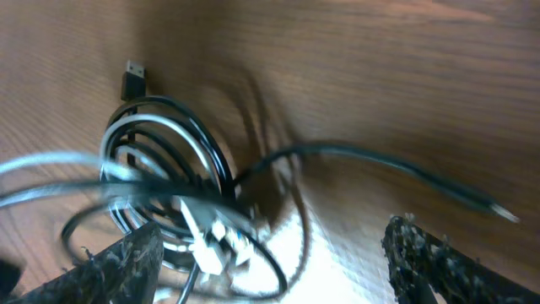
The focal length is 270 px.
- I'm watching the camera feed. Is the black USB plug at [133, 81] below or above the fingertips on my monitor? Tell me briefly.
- In the shot, the black USB plug at [133, 81] is above the fingertips.
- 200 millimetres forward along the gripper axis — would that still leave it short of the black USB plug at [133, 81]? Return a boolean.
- false
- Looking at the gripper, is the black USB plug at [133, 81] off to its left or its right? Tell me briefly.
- The black USB plug at [133, 81]? left.
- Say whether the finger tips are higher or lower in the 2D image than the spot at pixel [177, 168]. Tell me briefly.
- The finger tips are lower in the 2D image.
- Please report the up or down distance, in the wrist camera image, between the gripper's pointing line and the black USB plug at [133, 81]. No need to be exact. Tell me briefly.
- Estimate: 36 millimetres up.
